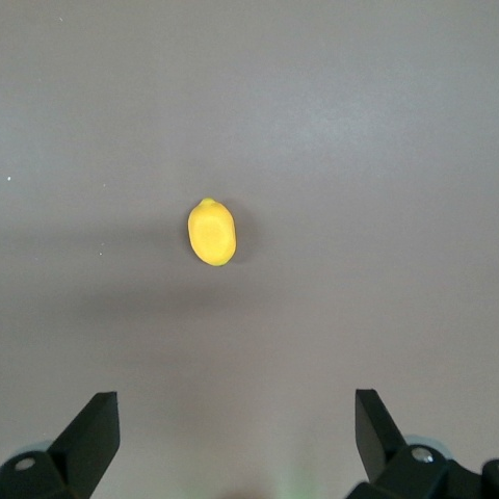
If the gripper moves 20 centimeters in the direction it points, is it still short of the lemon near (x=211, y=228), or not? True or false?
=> True
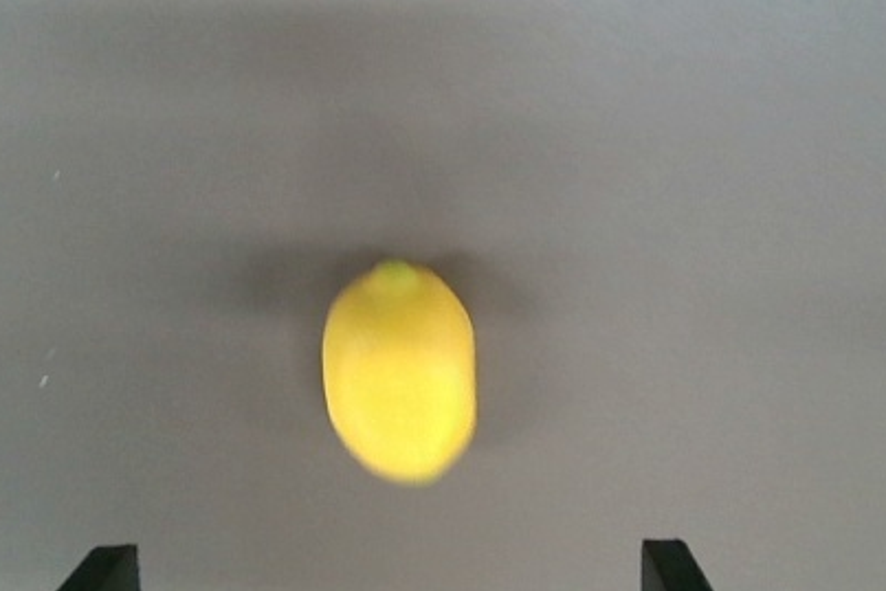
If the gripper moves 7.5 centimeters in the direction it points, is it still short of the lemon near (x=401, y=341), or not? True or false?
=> True
